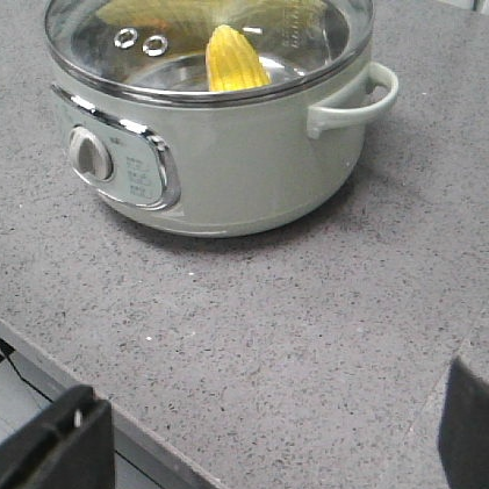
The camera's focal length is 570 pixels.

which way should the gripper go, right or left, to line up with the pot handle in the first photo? right
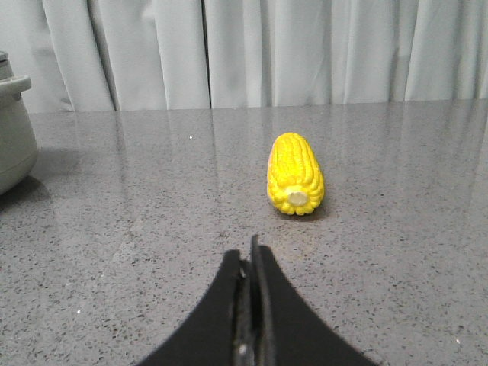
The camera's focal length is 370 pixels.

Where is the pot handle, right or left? left
